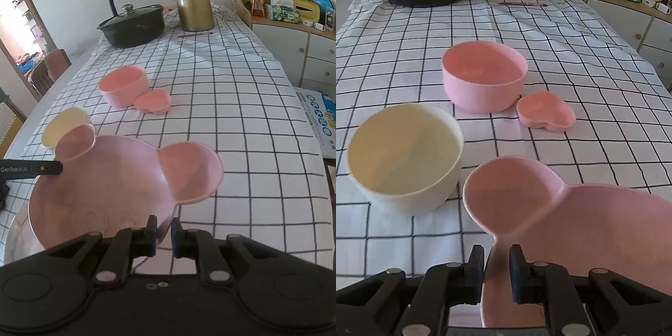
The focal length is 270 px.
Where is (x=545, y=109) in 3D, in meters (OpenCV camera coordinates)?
(0.055, -0.077, 0.348)

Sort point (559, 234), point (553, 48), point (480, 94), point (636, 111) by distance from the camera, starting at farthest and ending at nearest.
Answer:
point (553, 48) > point (636, 111) > point (480, 94) > point (559, 234)

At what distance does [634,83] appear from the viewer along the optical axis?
46.2cm

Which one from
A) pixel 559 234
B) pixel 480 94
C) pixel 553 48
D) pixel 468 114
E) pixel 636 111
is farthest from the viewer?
pixel 553 48

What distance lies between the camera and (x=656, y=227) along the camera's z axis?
0.178 metres

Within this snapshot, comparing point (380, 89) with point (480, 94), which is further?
point (380, 89)

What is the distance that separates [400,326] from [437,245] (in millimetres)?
192

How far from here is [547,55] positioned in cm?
47.0

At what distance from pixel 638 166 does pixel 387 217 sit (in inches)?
12.35

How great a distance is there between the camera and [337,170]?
273 mm

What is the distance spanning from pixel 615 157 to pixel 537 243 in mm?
223

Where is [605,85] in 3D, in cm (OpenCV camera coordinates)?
(17.6, -14.6, 43.8)

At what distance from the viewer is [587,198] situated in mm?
179

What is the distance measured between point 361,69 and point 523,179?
36.9 cm

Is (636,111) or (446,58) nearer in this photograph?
(446,58)

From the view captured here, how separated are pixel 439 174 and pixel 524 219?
0.142 metres

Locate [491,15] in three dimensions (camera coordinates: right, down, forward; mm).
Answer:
(-27, -350, 553)

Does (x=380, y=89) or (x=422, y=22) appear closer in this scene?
(x=380, y=89)

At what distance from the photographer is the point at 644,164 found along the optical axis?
0.341 metres

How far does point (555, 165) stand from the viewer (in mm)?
316

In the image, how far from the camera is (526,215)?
0.572 feet

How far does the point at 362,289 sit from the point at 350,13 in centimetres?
72.9

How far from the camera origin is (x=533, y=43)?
0.490 m
